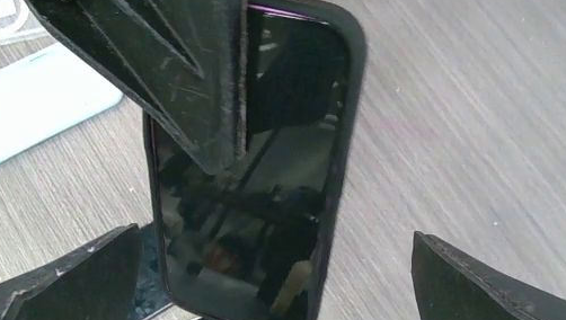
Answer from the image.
Query: Give me the range from the camera to the surface at (389, 276). Tell me briefly.
Result: The surface at (389, 276) has a depth from the camera of 42.7 centimetres.
Query: Give me the range from the camera to the surface at (298, 100). Tell me briefly.
Result: The surface at (298, 100) has a depth from the camera of 15.8 centimetres.
Query: Give me the range from the camera to the surface at (223, 26). Tell me briefly.
Result: The surface at (223, 26) has a depth from the camera of 13.9 centimetres.
Query: Give me the range from the camera to the surface at (443, 151). Tell me briefly.
Result: The surface at (443, 151) has a depth from the camera of 46.3 centimetres.
Query: Give me the range from the camera to the surface at (248, 130). Tell me briefly.
Result: The surface at (248, 130) has a depth from the camera of 16.9 centimetres.
Query: Give me the range from the camera to the surface at (277, 302). Tell me briefly.
Result: The surface at (277, 302) has a depth from the camera of 20.3 centimetres.
